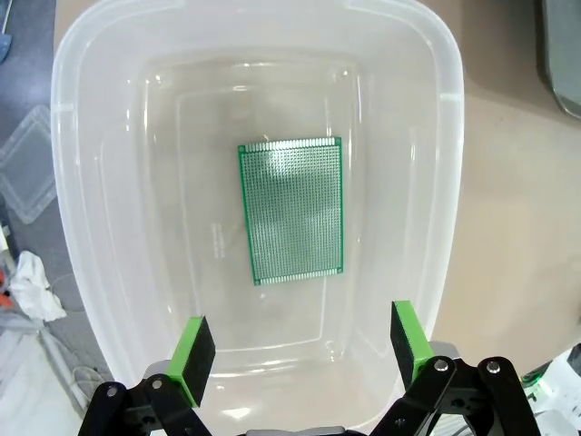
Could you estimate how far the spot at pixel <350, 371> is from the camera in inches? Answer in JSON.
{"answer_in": 12.5}
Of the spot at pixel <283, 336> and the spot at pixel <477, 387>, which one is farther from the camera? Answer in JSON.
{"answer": "spot at pixel <283, 336>"}
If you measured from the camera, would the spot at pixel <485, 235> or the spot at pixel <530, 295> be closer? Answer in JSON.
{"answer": "spot at pixel <485, 235>"}
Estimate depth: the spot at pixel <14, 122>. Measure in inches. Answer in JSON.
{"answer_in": 33.3}
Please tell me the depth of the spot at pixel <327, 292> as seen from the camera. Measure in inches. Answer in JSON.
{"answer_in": 11.7}
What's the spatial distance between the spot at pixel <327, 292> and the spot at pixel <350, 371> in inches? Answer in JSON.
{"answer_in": 3.9}
